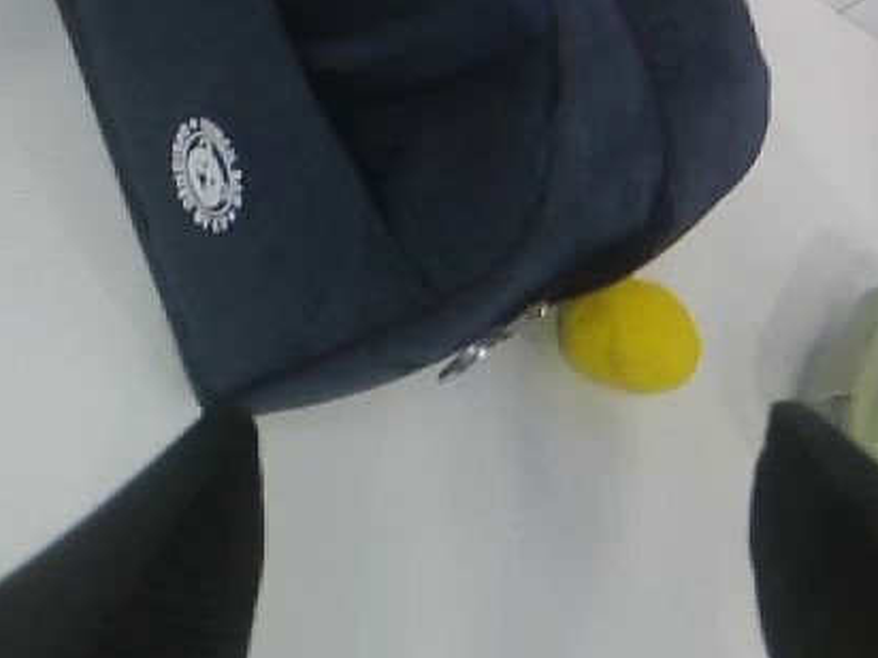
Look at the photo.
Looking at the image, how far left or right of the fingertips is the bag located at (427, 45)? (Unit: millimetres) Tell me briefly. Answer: For the bag located at (427, 45): 18 millimetres to the left.
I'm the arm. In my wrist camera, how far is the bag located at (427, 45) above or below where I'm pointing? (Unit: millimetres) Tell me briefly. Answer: Just 18 millimetres up.
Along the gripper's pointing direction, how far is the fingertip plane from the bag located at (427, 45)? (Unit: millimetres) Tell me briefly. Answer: 145 millimetres ahead.
